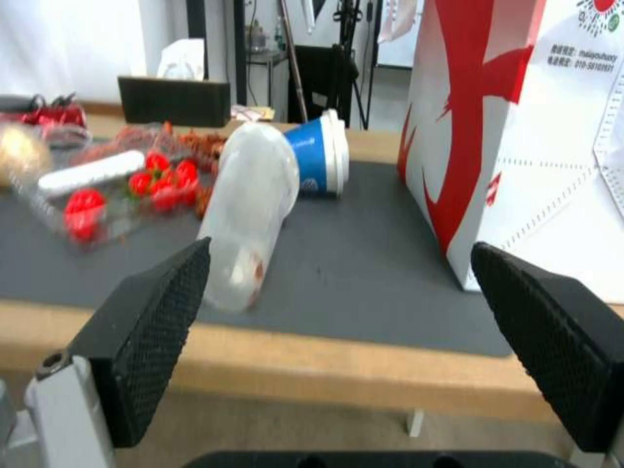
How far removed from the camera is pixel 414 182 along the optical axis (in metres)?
0.441

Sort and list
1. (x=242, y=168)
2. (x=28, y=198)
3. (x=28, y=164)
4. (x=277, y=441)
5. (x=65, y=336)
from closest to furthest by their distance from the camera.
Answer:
(x=65, y=336), (x=242, y=168), (x=28, y=198), (x=28, y=164), (x=277, y=441)

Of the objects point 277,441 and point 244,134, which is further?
point 277,441

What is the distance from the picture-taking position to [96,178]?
42.3 centimetres

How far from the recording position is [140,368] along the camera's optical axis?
7.5 centimetres

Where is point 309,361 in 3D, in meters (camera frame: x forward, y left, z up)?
(0.229, 0.004, -0.068)

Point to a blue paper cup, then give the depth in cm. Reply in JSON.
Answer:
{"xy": [319, 159], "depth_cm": 41.9}

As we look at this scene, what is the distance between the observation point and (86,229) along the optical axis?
316 millimetres

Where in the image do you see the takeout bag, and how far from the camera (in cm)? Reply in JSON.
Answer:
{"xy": [520, 130], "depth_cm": 24.9}

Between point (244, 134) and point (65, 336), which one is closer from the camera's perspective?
point (65, 336)

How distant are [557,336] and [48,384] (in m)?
0.114

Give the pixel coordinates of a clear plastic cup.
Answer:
(251, 208)

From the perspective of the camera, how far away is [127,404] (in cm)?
7.0

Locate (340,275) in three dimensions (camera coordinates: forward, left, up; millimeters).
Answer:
(311, -26, -29)

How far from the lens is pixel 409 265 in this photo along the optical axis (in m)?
0.330

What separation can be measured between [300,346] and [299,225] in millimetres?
165

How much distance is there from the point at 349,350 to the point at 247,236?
10.1cm

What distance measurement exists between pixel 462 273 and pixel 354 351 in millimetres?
131

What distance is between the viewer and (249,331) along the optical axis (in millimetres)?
249

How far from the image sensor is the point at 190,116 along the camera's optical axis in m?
0.735
